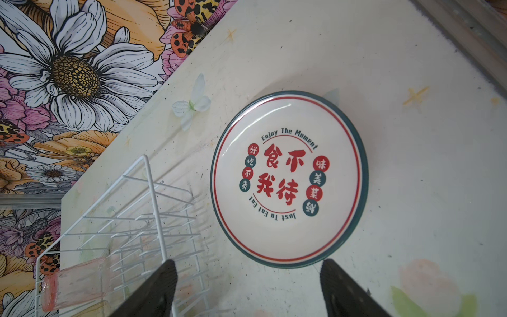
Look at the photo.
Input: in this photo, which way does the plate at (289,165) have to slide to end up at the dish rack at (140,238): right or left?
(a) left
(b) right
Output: (a)
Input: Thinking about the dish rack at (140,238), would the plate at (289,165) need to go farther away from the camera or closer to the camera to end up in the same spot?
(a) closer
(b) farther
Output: (b)
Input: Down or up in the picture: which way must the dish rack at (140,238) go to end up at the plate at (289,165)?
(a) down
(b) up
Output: (b)
